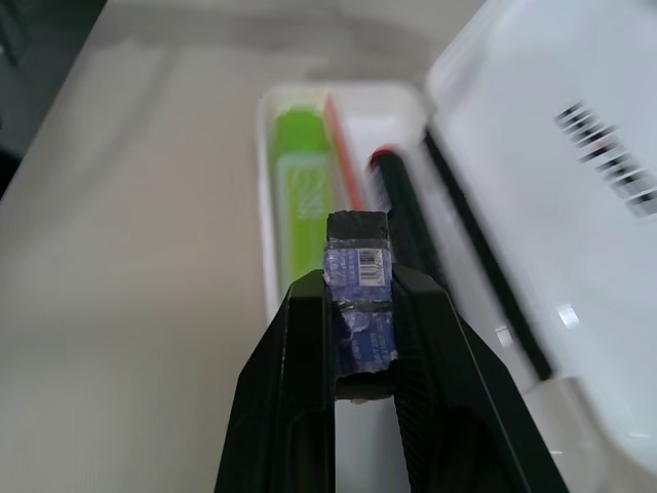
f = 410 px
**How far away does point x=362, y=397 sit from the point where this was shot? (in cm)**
roughly 8.3 cm

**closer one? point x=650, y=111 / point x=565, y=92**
point x=650, y=111

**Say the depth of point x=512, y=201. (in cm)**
roughly 16.5 cm

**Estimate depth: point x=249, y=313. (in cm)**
roughly 16.2 cm

